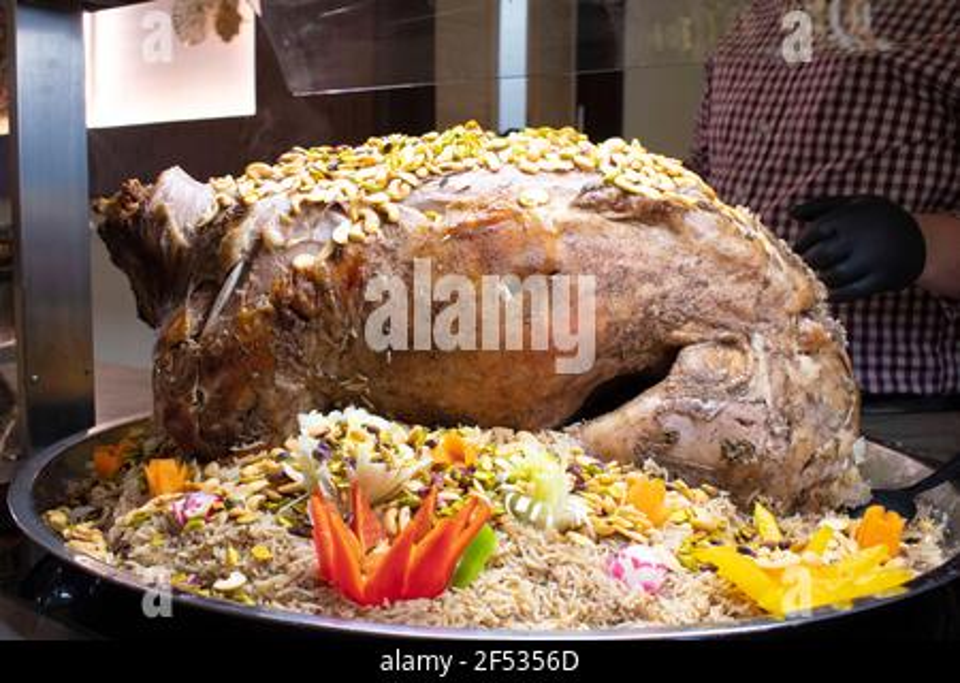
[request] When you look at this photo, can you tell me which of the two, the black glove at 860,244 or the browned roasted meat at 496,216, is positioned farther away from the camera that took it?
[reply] The black glove
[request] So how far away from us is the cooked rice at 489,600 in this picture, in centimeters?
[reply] 126cm
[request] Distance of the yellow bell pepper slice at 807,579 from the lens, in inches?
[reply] 49in
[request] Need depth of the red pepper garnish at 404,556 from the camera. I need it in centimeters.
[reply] 123cm
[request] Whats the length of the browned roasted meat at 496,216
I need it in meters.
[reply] 0.69m
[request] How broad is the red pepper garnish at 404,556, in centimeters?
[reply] 12cm
